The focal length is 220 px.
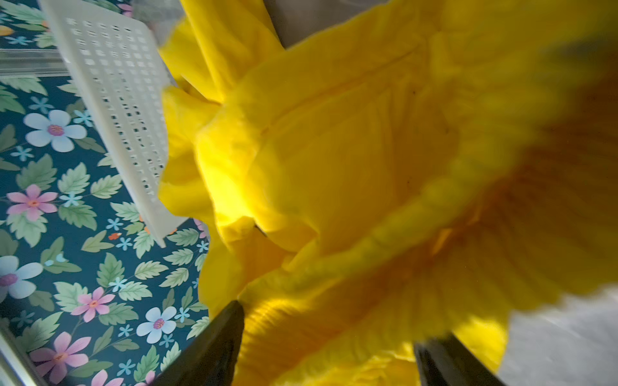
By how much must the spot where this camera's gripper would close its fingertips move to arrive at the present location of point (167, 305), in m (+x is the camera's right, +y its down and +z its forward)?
(-0.443, 0.267, 0.517)

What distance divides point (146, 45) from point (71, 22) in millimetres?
77

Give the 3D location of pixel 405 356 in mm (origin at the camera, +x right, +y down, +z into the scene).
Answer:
(31, 60, 81)

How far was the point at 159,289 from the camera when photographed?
0.600 metres

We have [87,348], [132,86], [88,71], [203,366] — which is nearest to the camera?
[203,366]

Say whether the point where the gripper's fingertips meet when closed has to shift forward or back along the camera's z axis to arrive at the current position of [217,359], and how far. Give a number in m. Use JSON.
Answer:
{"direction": "back", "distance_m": 0.020}

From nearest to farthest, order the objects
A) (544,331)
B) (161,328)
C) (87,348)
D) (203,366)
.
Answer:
(203,366) < (544,331) < (87,348) < (161,328)

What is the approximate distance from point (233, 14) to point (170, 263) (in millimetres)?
697

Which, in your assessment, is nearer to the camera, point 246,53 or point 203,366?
point 203,366

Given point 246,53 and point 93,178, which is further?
point 93,178

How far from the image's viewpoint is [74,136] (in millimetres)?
510

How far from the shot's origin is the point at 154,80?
1.089 ft

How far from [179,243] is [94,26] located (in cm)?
51.8

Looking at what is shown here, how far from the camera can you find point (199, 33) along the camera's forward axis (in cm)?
12.2

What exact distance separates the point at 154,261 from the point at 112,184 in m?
0.220

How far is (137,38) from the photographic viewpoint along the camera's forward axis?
12.45 inches

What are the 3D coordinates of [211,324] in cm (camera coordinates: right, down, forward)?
(-3.9, 4.5, 7.5)

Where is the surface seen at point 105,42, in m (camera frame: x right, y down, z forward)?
(-0.289, -0.177, 0.284)

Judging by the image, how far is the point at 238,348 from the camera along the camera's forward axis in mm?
88

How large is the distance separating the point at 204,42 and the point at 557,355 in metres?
0.245

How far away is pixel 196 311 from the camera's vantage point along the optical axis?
2.151ft

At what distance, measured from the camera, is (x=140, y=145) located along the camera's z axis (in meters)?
0.311

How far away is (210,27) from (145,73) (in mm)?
297

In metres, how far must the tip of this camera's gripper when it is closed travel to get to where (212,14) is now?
0.157

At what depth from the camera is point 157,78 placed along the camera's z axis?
0.335 m

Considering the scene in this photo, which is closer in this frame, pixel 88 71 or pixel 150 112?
pixel 88 71

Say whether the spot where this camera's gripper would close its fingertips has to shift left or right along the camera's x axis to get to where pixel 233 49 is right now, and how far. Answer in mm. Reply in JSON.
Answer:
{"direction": "left", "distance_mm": 52}
